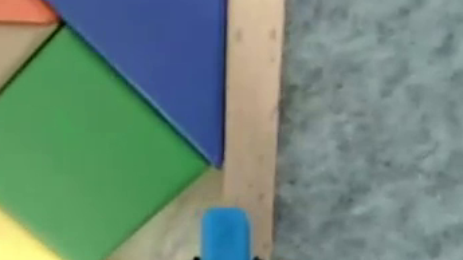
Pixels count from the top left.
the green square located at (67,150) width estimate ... 3 cm
